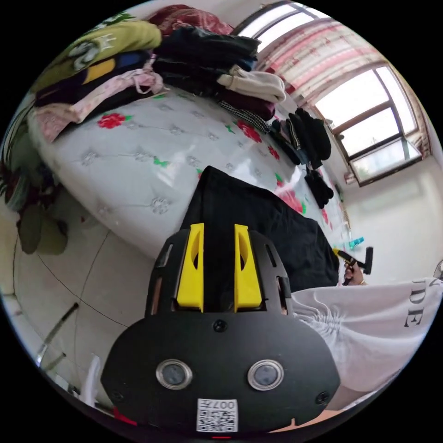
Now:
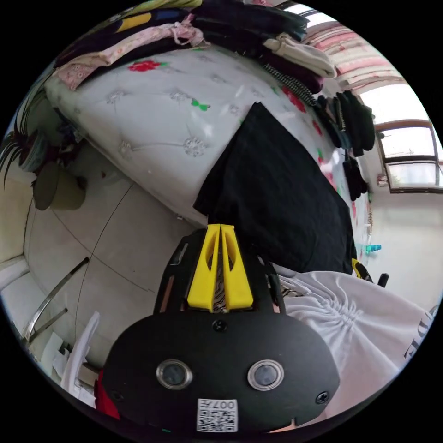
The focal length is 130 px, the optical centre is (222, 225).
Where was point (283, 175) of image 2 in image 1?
[242, 212]
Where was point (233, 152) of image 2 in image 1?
[193, 203]
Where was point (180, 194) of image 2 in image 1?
[154, 246]
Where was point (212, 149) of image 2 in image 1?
[176, 205]
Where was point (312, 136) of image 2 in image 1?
[269, 164]
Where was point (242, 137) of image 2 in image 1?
[200, 187]
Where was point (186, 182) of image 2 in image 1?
[158, 236]
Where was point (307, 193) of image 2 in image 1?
[269, 220]
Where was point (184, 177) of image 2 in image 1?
[155, 233]
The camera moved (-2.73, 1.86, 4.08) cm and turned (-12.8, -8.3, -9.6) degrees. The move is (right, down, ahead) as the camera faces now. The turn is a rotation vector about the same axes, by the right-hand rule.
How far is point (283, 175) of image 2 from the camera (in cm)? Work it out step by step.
In image 1: (242, 212)
Lens distortion: too large to triangulate
Depth by eye: about 24.9 cm
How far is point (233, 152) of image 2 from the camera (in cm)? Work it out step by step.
In image 1: (193, 203)
Lens distortion: too large to triangulate
Depth by eye: about 19.7 cm
